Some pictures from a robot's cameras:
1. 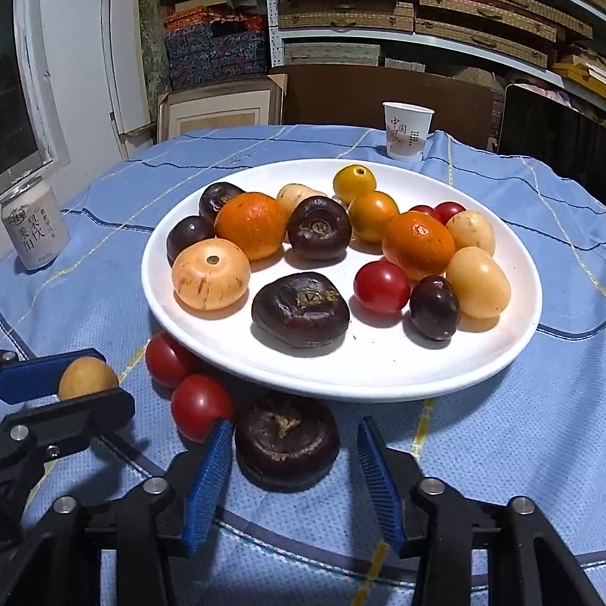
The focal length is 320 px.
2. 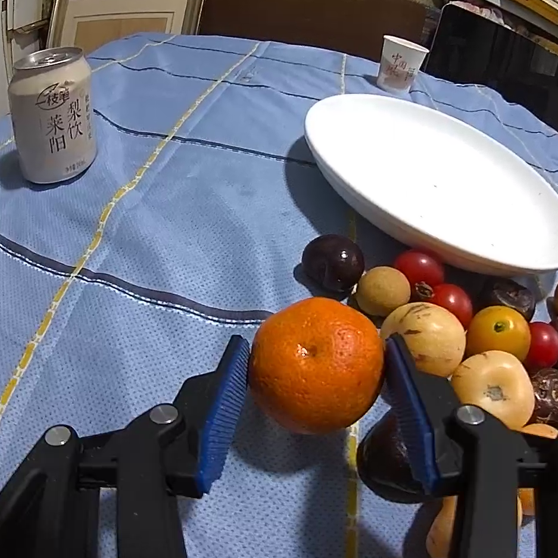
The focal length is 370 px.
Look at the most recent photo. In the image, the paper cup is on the right.
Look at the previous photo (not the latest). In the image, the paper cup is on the right.
